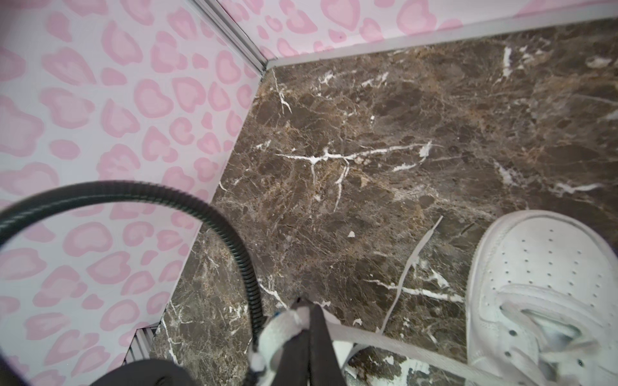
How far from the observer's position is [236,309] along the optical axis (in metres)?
0.386

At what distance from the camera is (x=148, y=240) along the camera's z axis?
1.711ft

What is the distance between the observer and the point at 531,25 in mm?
259

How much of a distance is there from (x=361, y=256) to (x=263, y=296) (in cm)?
18.3

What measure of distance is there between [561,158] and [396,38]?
28.3 centimetres

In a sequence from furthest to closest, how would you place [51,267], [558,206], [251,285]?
[51,267] → [558,206] → [251,285]

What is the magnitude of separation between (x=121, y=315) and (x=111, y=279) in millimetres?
97

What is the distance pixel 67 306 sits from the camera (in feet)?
1.447

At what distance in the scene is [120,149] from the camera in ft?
1.461

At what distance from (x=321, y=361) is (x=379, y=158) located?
0.286 meters

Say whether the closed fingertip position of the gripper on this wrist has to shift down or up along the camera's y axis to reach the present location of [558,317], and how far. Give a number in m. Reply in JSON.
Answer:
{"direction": "down", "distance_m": 0.024}

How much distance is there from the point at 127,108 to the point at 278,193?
1.150 feet

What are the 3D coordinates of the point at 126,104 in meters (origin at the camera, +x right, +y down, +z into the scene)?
(-0.366, -0.169, 0.434)

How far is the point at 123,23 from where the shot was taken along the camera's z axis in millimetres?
403

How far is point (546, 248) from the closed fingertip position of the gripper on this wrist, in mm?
189

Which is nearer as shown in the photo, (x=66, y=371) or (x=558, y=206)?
(x=558, y=206)

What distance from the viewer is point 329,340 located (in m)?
0.072

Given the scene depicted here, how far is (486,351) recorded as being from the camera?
0.155 metres

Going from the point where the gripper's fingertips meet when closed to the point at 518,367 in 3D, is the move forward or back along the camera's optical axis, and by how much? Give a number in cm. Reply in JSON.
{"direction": "forward", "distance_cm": 4.0}

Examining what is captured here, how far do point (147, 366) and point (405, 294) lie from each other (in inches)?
9.49

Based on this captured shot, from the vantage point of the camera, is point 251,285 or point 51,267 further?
point 51,267

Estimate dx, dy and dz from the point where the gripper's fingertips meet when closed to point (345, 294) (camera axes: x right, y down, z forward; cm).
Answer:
(5.1, 7.4, 19.2)

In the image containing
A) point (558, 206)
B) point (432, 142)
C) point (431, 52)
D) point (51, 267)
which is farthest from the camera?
point (51, 267)

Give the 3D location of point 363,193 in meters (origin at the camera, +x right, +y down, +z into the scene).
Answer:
(0.080, 0.000, 0.313)

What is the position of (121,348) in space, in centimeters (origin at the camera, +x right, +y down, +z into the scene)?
(-46.2, 35.7, 53.1)

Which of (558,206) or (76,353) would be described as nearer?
(558,206)

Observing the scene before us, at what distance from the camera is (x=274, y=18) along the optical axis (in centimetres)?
45.5
